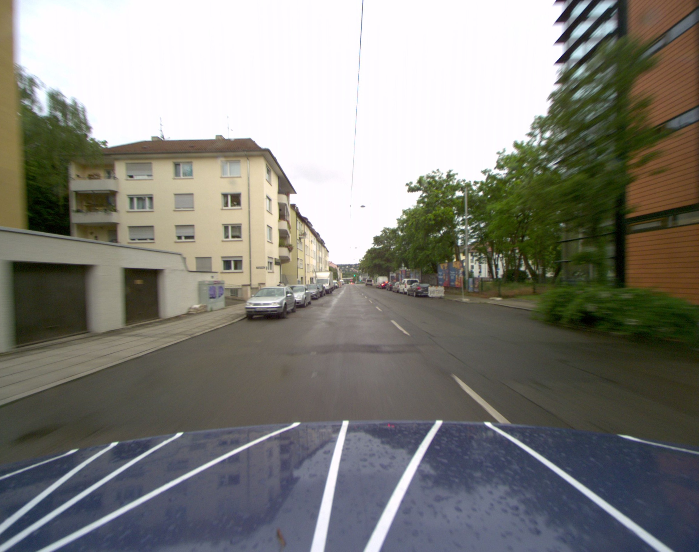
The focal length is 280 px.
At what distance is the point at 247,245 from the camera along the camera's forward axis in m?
25.4

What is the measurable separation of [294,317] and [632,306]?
11869mm

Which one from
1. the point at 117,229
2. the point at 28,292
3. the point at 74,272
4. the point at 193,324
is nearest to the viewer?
the point at 28,292

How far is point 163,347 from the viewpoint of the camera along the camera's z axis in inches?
293

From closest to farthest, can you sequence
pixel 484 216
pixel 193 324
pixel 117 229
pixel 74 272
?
1. pixel 74 272
2. pixel 193 324
3. pixel 117 229
4. pixel 484 216

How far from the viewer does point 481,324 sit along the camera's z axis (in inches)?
484

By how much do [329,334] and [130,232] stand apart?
86.8ft

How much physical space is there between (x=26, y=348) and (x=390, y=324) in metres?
11.4

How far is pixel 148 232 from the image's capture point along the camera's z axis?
25.4m

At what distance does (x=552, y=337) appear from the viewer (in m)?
9.47

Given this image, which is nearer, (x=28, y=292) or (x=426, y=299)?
(x=28, y=292)

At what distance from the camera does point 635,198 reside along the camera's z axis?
11.1m

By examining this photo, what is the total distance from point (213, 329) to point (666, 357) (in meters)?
13.3

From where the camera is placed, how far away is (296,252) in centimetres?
4072

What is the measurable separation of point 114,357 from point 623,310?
43.2 ft

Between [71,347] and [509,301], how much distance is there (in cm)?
2252

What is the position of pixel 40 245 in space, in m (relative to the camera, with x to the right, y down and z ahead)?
(-7.70, -0.77, 6.81)

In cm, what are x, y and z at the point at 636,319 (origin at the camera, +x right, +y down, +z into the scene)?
(760, 115, 741)

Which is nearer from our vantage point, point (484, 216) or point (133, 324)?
point (133, 324)

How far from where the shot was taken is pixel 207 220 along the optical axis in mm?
25313

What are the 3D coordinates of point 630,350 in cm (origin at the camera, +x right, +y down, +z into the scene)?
(720, 192, 716)

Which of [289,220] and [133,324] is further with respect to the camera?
[289,220]

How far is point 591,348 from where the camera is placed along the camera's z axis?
8157 millimetres
